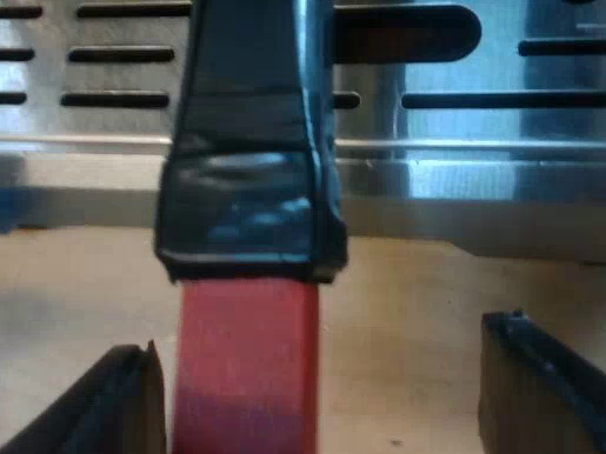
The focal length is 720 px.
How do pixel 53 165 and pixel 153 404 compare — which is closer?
pixel 153 404

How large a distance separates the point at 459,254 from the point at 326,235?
16.1 cm

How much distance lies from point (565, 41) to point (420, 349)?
0.110m

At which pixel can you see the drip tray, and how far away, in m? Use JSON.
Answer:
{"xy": [504, 41], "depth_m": 0.209}

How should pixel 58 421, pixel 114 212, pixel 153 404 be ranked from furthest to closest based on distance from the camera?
pixel 114 212, pixel 153 404, pixel 58 421

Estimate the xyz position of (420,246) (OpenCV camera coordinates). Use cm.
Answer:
(4.2, 0.7, 25.7)

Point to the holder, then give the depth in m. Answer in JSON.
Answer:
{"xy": [257, 91], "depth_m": 0.106}

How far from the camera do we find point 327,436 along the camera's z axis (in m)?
0.247

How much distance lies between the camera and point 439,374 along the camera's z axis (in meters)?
0.245

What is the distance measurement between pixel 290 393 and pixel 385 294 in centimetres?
15.8

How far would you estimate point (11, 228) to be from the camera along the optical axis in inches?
10.49

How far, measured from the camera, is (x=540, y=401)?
0.311 feet

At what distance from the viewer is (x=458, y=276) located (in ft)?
0.825

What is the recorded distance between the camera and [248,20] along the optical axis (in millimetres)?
109

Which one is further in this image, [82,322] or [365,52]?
[82,322]

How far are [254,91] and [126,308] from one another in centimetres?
18.4

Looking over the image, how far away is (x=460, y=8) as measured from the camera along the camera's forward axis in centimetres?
21.5

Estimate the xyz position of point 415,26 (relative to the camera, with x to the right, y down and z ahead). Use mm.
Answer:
(34, -61, 218)

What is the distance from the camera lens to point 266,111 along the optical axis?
105 mm
